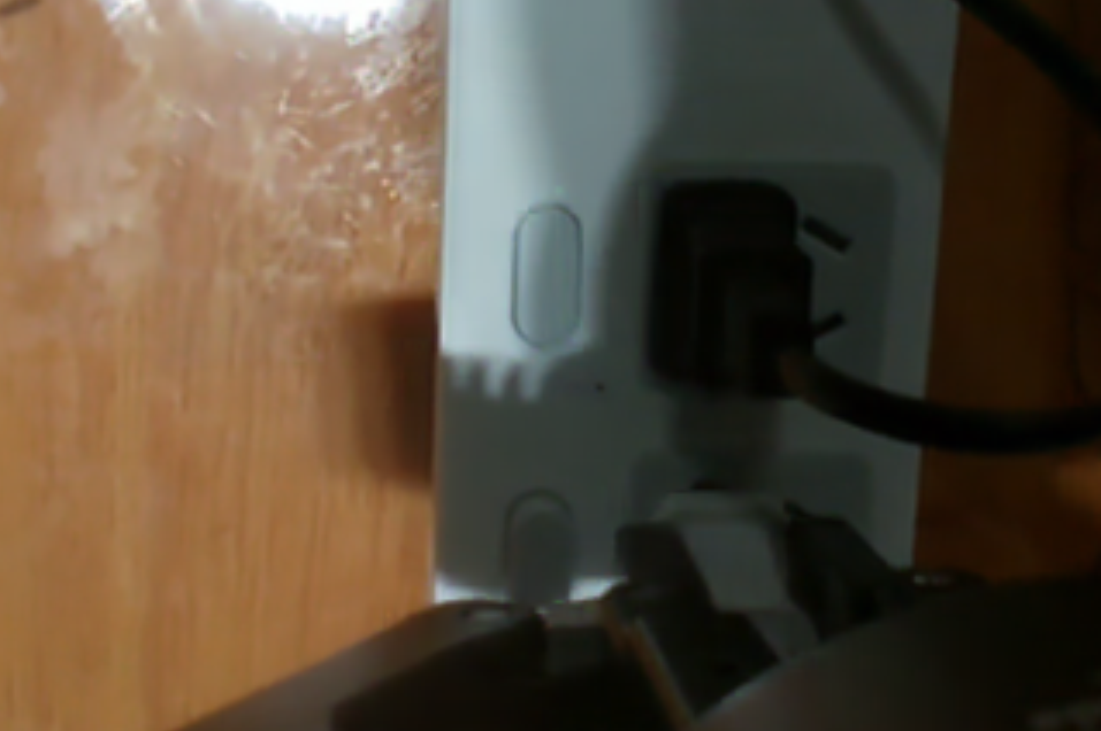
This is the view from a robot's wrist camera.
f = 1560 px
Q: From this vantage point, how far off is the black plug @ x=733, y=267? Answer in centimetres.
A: 20 cm
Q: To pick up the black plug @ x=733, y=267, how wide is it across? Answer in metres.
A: 0.02 m
